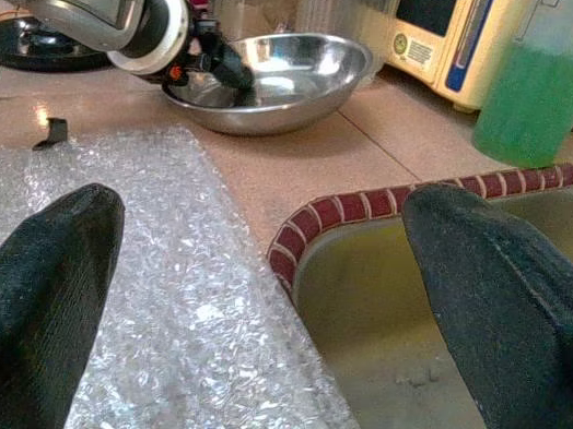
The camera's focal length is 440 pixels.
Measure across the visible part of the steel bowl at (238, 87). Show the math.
Physical size: about 14.8 cm
Opposite edges: (169, 95), (364, 75)
Size in the image = sqrt((364 - 169)^2 + (95 - 75)^2) = 196 px
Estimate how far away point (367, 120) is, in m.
0.38
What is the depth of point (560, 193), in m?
0.33
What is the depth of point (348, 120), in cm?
37.3
